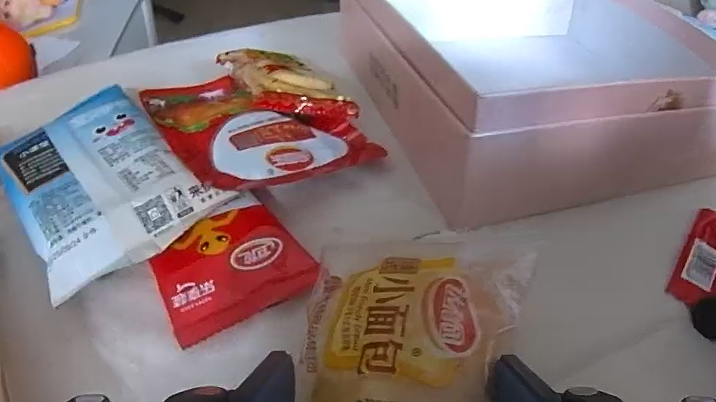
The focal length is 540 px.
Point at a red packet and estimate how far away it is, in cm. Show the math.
Position in the image: (236, 264)
Endpoints: (161, 296), (290, 235)
Size in the image = sqrt((290 - 161)^2 + (296 - 235)^2) = 143 px
Real size: about 5.7 cm
Distance = focal length * real size / size in the image = 540 * 5.7 / 143 = 21.5 cm
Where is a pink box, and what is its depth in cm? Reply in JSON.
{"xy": [537, 101], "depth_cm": 20.0}
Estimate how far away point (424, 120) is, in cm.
23.9
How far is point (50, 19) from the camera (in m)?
0.743
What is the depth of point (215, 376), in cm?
17.8
